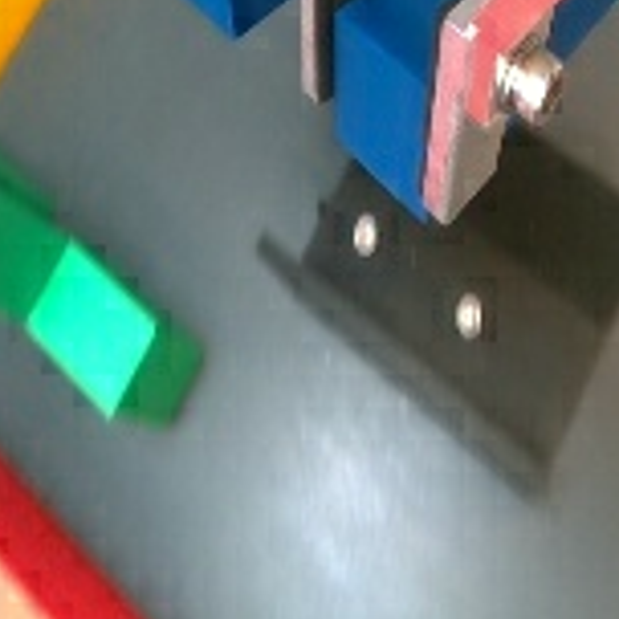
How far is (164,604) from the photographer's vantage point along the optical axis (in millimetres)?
277

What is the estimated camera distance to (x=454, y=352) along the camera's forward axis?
0.839 ft

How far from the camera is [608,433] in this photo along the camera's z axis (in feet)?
0.80

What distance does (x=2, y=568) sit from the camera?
0.24 m

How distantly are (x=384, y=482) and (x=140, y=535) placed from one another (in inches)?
4.23

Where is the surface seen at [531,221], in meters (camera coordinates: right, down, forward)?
(0.092, -0.027, 0.258)

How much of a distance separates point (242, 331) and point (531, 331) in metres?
0.12

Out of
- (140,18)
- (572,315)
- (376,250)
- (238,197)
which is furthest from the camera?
(140,18)

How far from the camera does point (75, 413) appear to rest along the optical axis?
11.89 inches

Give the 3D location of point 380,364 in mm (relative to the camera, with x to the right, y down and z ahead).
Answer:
(30, 17, 268)

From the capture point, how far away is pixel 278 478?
27.3cm

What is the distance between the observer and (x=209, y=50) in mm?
316

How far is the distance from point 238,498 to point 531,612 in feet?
0.40

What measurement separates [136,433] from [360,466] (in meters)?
0.10

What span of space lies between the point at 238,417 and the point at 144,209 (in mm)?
90

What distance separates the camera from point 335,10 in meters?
0.14

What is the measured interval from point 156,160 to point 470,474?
18.3 cm

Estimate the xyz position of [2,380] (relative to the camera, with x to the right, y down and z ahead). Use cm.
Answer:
(-14.6, 2.5, 31.5)

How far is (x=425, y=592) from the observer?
25.1 centimetres

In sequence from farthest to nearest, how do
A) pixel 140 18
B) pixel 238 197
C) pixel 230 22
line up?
pixel 140 18 → pixel 238 197 → pixel 230 22

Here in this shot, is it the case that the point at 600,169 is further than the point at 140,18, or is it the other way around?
the point at 140,18

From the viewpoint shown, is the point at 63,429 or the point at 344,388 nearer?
the point at 344,388

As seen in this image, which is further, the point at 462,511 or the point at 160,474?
the point at 160,474
